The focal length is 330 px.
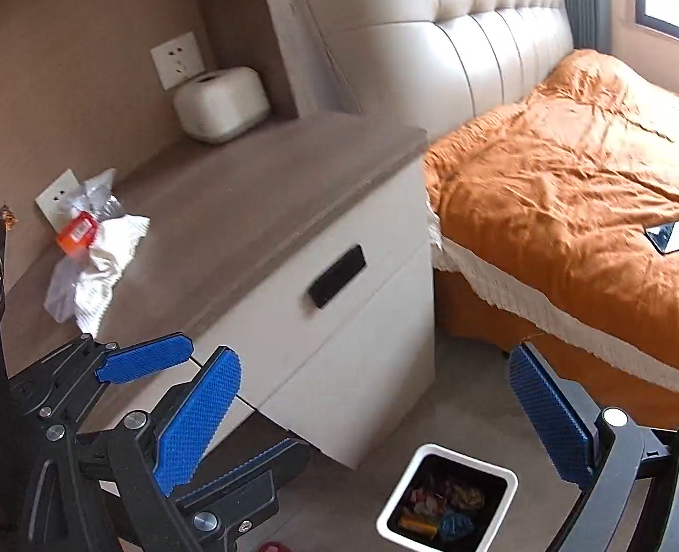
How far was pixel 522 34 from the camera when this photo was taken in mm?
776

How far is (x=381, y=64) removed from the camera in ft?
1.750

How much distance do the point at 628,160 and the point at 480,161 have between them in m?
0.454

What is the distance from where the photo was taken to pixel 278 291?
11.52 inches

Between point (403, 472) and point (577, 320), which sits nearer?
point (577, 320)

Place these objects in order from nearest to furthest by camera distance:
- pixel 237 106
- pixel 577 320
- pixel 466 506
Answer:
pixel 237 106 → pixel 577 320 → pixel 466 506

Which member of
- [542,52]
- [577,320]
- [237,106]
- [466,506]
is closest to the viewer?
[237,106]

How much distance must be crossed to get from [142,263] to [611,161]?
98.9 centimetres

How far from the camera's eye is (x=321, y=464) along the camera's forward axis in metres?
0.831

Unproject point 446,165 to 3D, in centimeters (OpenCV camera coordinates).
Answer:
(22.3, -23.2, 64.9)

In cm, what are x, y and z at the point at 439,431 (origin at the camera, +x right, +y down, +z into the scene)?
(26.5, 43.2, 81.7)

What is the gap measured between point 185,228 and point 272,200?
9.6cm

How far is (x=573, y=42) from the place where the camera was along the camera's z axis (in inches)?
46.55

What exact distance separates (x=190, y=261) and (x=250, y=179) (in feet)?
0.389

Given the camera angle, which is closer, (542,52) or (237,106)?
(237,106)

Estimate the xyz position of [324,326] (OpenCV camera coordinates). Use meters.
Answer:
(-0.017, 0.056, 0.367)

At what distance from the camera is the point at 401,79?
0.559 metres

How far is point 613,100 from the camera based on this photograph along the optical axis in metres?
0.788

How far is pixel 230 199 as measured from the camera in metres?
0.318

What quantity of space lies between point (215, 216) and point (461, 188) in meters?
0.521

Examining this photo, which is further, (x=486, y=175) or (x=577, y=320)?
(x=486, y=175)

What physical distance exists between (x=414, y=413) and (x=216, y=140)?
829 mm

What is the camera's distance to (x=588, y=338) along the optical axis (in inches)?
19.53
